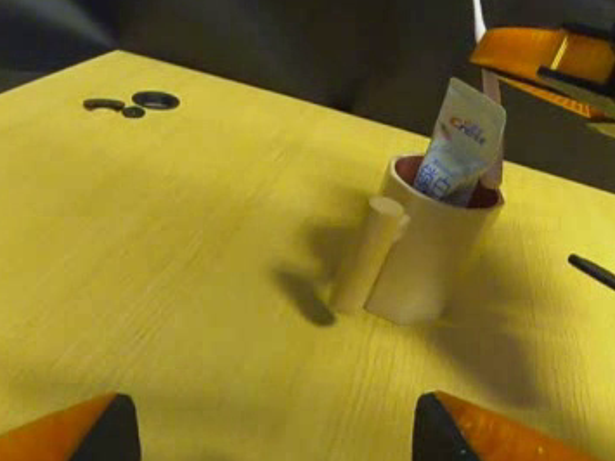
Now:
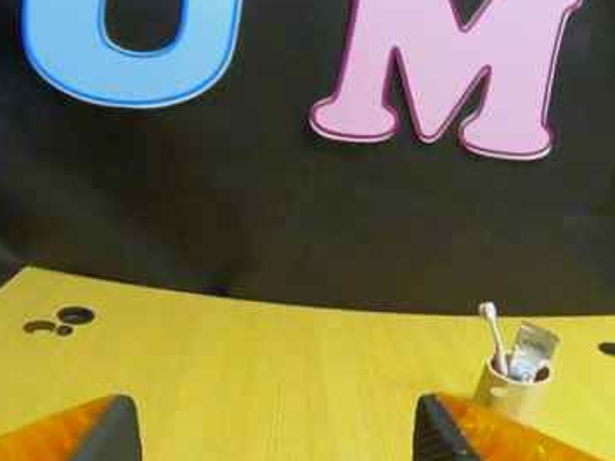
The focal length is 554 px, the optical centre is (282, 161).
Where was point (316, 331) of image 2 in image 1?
hidden
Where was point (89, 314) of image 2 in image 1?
[172, 101]
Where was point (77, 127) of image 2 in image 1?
out of view
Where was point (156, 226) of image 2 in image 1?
[283, 7]
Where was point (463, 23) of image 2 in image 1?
out of view
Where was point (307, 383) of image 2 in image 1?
hidden
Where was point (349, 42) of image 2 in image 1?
out of view
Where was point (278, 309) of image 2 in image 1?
[417, 141]
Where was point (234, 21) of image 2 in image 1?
out of view
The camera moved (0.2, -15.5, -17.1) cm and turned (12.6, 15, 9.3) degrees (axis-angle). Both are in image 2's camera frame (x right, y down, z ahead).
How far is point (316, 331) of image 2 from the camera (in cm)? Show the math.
Same point in image 1: hidden, so can't triangulate
Depth ≈ 77.6 cm
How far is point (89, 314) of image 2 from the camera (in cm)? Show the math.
Same point in image 1: (172, 101)
Lens distortion: too large to triangulate
Depth ≈ 72.8 cm
